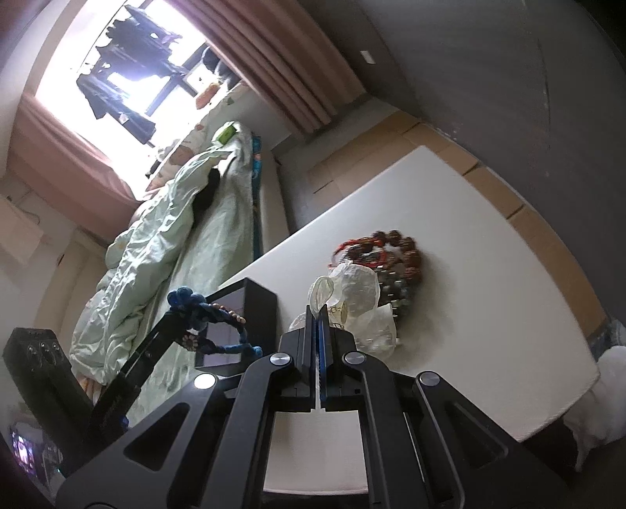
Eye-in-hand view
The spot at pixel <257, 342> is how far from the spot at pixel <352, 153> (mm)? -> 1175 millimeters
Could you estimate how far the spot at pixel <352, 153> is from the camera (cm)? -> 121.8 centimeters
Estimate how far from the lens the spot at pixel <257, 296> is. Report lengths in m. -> 0.305 meters
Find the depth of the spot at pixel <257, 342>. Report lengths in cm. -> 26.8 centimeters
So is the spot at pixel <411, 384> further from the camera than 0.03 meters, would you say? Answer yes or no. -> Yes
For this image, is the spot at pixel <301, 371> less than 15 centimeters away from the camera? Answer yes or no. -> Yes
